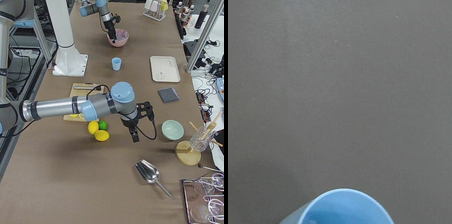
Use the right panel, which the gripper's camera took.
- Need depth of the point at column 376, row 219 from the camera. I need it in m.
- About 0.258m
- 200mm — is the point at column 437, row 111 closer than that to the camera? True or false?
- False
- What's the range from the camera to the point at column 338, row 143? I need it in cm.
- About 32.7cm
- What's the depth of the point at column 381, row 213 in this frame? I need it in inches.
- About 9.9in
